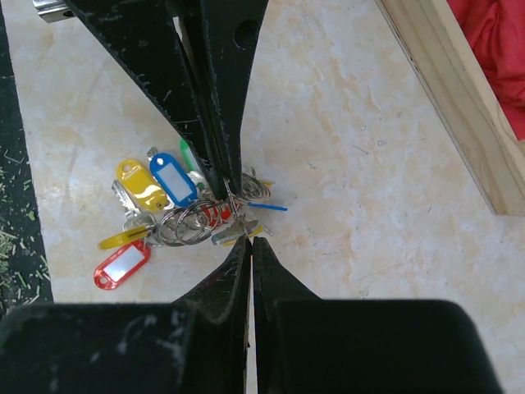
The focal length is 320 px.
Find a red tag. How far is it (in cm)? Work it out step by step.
Pixel: (121, 264)
Endpoints: (97, 285), (145, 244)
Apparent size = √((145 - 97)² + (285 - 244)²) = 63 px
Real size ≈ 4.9 cm
Distance = focal length · real size / apparent size = 320 · 4.9 / 63 = 24.9 cm
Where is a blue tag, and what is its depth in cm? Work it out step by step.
Pixel: (172, 176)
Endpoints: (161, 187), (183, 171)
Apparent size = √((183 - 161)² + (187 - 171)²) = 27 px
Real size ≈ 2.2 cm
Distance = focal length · real size / apparent size = 320 · 2.2 / 27 = 26.1 cm
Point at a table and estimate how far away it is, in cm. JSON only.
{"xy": [369, 189], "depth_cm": 32.2}
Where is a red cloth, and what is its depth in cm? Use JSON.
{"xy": [500, 49], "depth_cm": 29.4}
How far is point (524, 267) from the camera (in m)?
0.38
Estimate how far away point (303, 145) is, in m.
0.30
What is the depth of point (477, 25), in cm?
29.9
